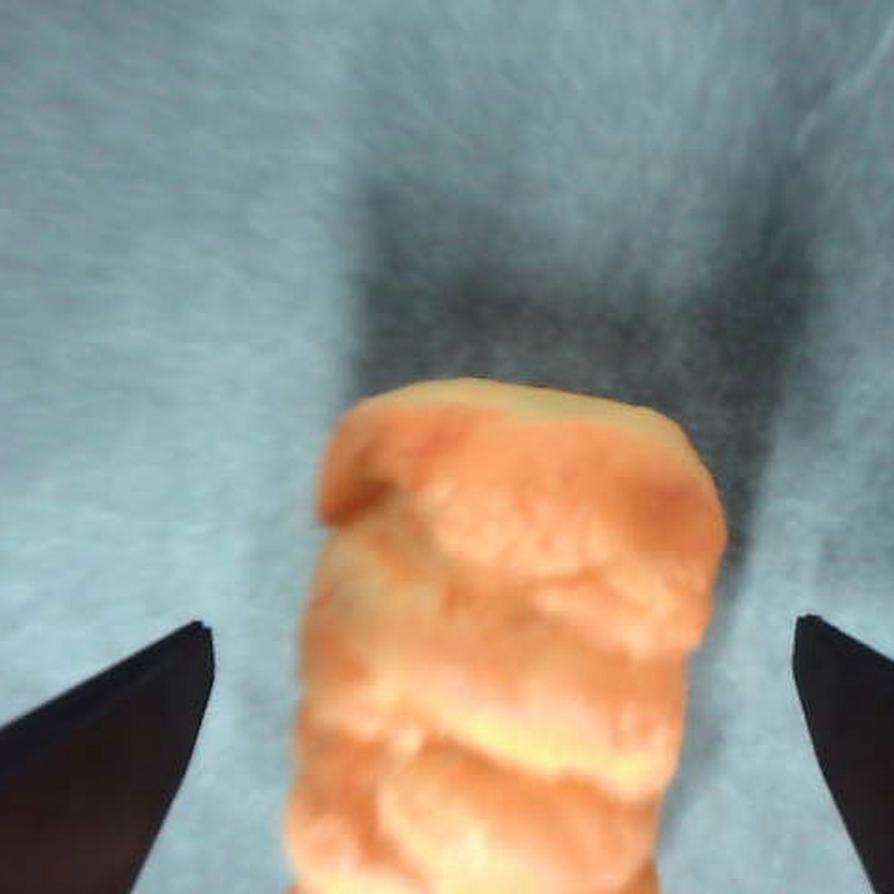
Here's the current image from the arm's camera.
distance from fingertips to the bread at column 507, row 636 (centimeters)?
2.0 cm
